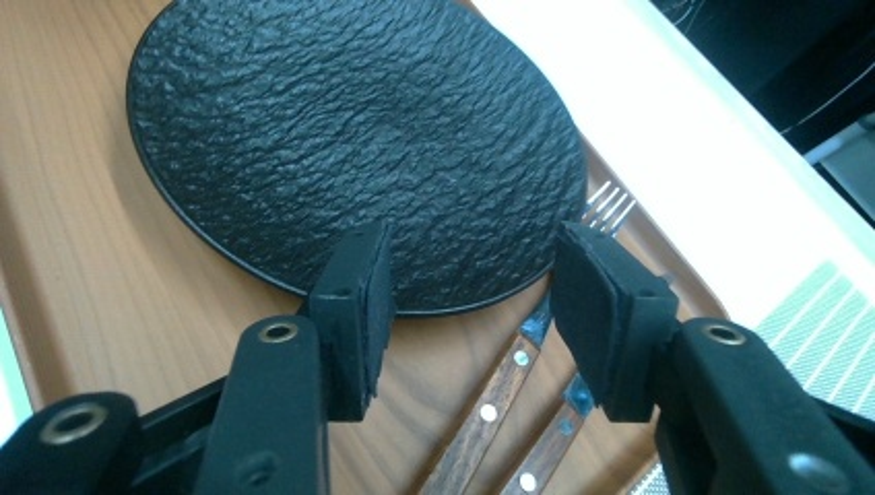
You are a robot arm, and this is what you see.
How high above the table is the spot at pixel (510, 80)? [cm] around 1.9 cm
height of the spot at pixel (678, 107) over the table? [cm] around 0.0 cm
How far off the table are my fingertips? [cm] around 7.2 cm
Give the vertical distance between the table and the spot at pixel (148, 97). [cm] around 1.7 cm
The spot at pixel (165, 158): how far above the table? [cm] around 1.7 cm
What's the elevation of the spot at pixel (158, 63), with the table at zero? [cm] around 1.7 cm
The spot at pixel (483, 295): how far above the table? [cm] around 1.9 cm
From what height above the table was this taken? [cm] around 16.3 cm
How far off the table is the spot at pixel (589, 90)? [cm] around 0.0 cm
